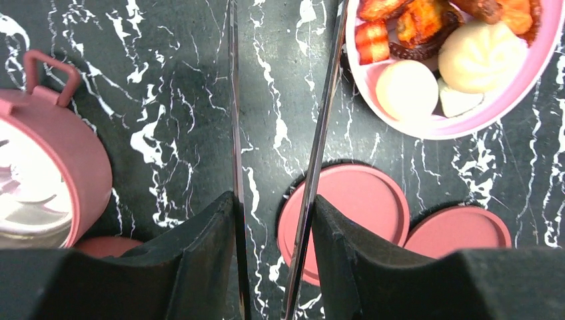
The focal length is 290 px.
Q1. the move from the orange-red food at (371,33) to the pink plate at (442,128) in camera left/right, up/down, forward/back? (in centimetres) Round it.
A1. right: 8 / down: 7 / forward: 4

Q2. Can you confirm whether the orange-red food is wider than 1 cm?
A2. yes

